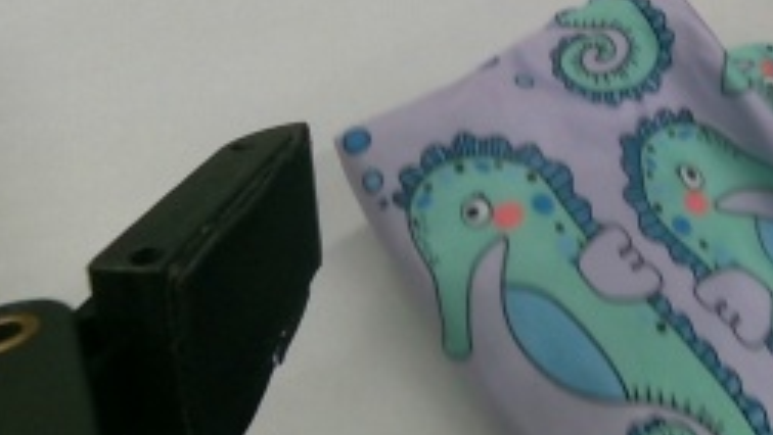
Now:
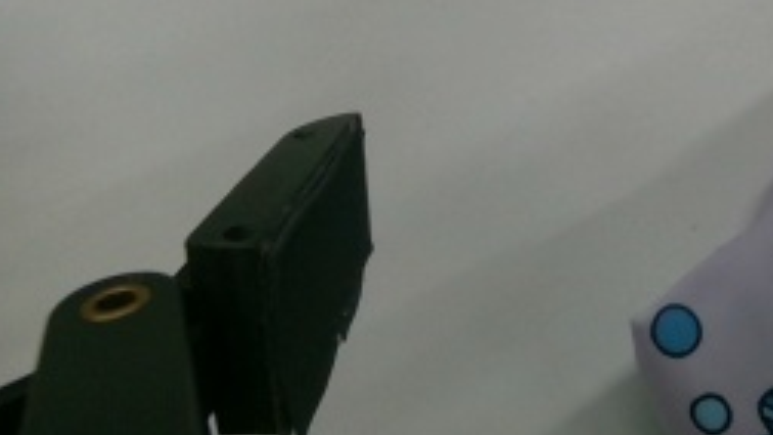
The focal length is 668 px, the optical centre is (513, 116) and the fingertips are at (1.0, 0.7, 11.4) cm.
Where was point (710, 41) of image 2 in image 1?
[459, 30]
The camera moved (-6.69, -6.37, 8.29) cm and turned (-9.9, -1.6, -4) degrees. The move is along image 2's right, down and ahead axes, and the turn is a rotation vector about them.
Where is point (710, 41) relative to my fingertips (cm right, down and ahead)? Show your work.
Same point in image 1: (459, 30)
Lens distortion: small
With the camera's turn undone = (459, 30) rotated by (9.9, 1.6, 4) degrees = (487, -94)
Shift in x = 487 - 710 = -223 px
Pixels from centre = 487 - 513 = -26 px
Depth = (focal length × move right - pixels from centre × move ahead) / shift = (668 × (-6.69) - (-26) × 8.29) / (-223) = (-4468.92 - (-215.54)) / (-223) = -4253.38 / (-223) = 19.1 cm
Right of the camera = (x - centre x) × depth / focal length = (710 - 513) × 19.1 / 668 = 5.6 cm
Down from the camera = (y - centre y) × depth / focal length = (41 - 116) × 19.1 / 668 = -2.1 cm
From the fingertips = (right, down, depth) - fingertips = (5.6, -2.1, 19.1) - (1.0, 0.7, 11.4) = (4.6, -2.8, 7.7) cm
Would the fingertips close on that exact spot? no
